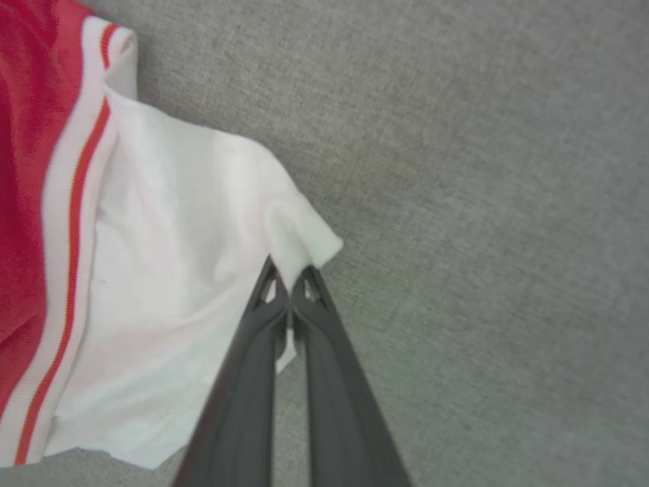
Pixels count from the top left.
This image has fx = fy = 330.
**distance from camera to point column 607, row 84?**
112 mm

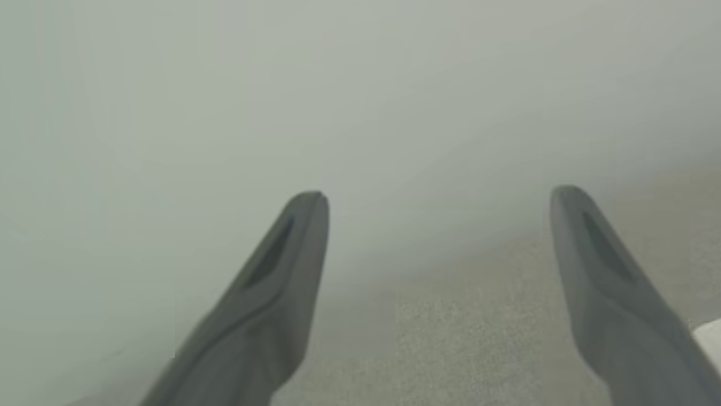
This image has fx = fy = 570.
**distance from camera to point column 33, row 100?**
504 mm

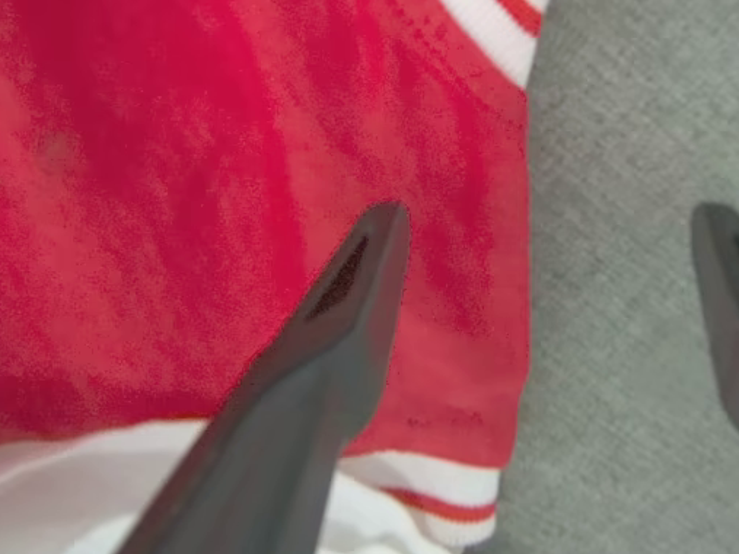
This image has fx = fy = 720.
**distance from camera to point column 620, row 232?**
119 mm

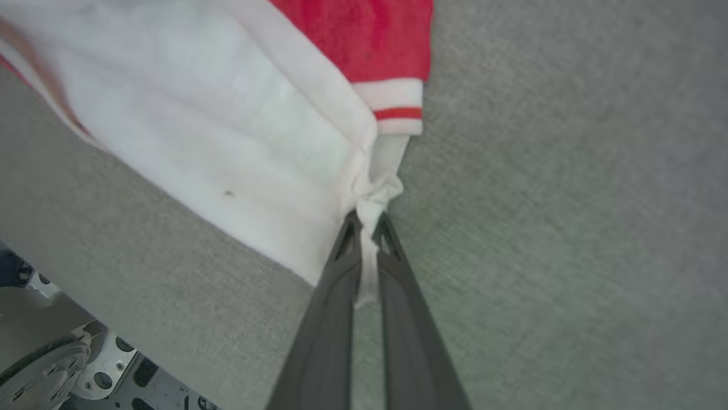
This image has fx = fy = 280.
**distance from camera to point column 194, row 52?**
101 mm

